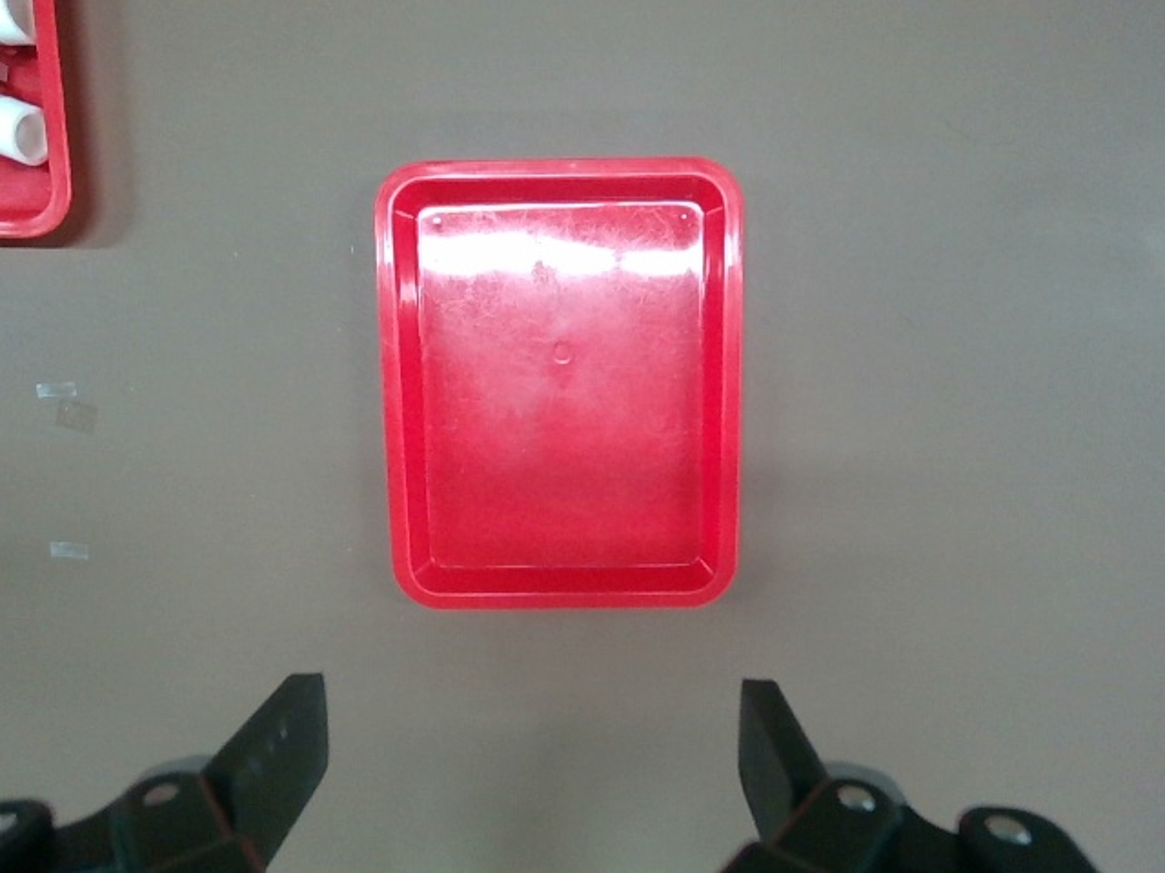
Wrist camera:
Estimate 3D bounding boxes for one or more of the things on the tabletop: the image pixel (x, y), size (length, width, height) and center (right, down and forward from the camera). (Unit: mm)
- red plastic tray: [561, 339]; [328, 264, 32]; [-15, -34, 535] mm

